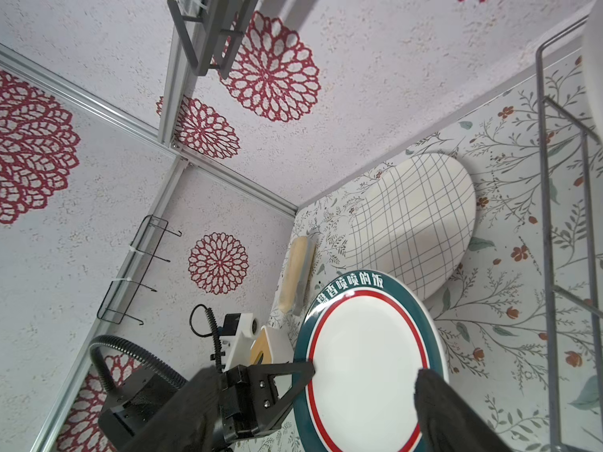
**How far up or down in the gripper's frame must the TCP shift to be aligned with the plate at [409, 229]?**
down by 10.2 centimeters

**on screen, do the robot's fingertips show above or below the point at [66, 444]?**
above

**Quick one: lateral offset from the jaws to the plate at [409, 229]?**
right by 14.7 centimeters

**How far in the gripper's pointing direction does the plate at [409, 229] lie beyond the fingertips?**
about 33.4 centimeters

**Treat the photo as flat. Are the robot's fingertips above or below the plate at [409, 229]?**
below

